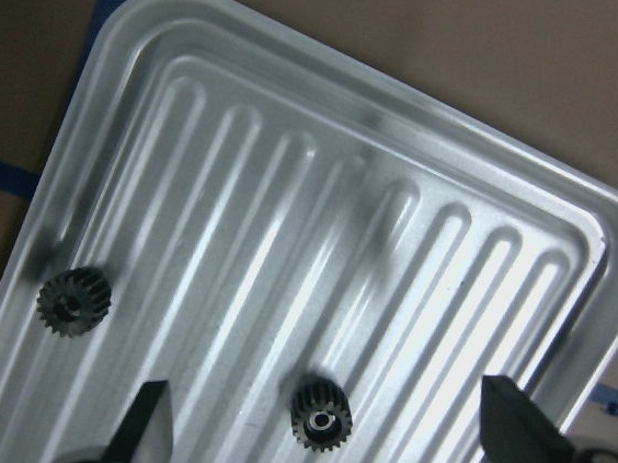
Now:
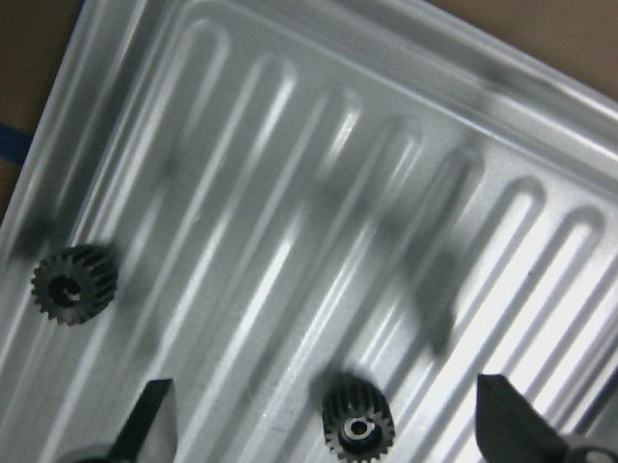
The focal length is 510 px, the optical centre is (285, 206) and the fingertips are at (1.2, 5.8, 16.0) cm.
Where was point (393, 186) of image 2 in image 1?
[345, 212]
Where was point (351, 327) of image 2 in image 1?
[313, 333]
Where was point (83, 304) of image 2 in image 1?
[83, 319]
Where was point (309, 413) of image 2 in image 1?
[280, 410]
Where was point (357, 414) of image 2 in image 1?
[319, 407]
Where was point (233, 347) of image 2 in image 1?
[213, 353]
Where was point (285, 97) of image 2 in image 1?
[253, 140]
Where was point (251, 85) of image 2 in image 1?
[224, 130]
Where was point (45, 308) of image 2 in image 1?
[49, 323]
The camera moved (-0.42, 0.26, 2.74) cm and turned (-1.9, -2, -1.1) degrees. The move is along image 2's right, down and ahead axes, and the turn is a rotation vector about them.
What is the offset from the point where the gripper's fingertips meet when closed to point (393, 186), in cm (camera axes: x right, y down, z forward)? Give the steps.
Match in image 1: (345, 212)
Lens distortion: small
Corrected for the turn = (345, 212) rotated by (1.9, 2, 1.1) degrees = (363, 196)
Shift in x = 363 - 393 = -30 px
Pixels from centre = 363 - 285 = 78 px
Depth = (focal length * move right - pixels from centre * move ahead) / shift = (510 * (-0.42) - 78 * 2.74) / (-30) = (-214.2 - 213.72) / (-30) = -427.92 / (-30) = 14.3 cm
Right of the camera = (x - centre x) * depth / focal length = (393 - 285) * 14.3 / 510 = 3.0 cm
Down from the camera = (y - centre y) * depth / focal length = (186 - 206) * 14.3 / 510 = -0.6 cm
From the fingertips = (right, down, depth) - fingertips = (3.0, -0.6, 14.3) - (1.2, 5.8, 16.0) = (1.8, -6.4, -1.7) cm
Would closing now pinch that exact spot? no
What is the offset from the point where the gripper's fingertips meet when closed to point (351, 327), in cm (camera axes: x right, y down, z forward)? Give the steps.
Match in image 1: (313, 333)
Lens distortion: small, but the parallax is too slight for a reliable depth
Depth by eye ≈ 15.7 cm
Right of the camera = (x - centre x) * depth / focal length = (351 - 285) * 15.7 / 510 = 2.0 cm
Down from the camera = (y - centre y) * depth / focal length = (327 - 206) * 15.7 / 510 = 3.7 cm
From the fingertips = (right, down, depth) - fingertips = (2.0, 3.7, 15.7) - (1.2, 5.8, 16.0) = (0.8, -2.1, -0.3) cm
Would closing now pinch that exact spot? no
